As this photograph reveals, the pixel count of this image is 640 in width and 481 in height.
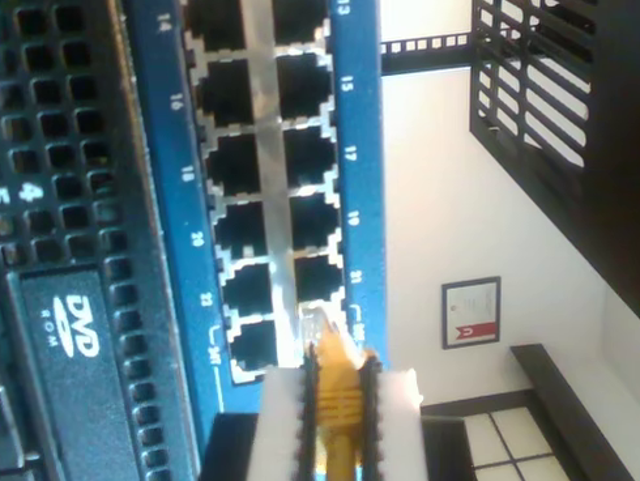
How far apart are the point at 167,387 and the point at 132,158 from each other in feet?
0.158

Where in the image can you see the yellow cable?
(336, 395)

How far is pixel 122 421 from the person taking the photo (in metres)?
0.160

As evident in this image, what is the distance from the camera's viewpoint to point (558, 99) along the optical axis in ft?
1.492

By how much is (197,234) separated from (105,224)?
0.020 metres

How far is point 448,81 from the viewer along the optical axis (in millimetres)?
3819

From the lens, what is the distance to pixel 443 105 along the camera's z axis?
388.2cm

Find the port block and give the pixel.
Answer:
(263, 162)

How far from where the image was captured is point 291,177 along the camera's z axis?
0.503 ft

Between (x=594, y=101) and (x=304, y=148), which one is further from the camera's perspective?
(x=594, y=101)

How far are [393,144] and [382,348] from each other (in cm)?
384.7

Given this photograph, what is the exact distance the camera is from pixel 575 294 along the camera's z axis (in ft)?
14.888

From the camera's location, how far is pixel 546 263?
4399 millimetres

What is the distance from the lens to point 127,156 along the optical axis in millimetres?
136

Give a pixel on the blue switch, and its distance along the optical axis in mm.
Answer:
(169, 175), 148 mm

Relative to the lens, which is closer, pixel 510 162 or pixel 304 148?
pixel 304 148

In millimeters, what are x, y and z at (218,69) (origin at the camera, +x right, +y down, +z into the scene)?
(-18, -30, 141)

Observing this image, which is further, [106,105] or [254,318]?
[254,318]

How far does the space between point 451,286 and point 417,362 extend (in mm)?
531

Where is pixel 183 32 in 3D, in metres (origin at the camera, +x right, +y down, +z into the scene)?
(-0.023, -0.036, 0.137)
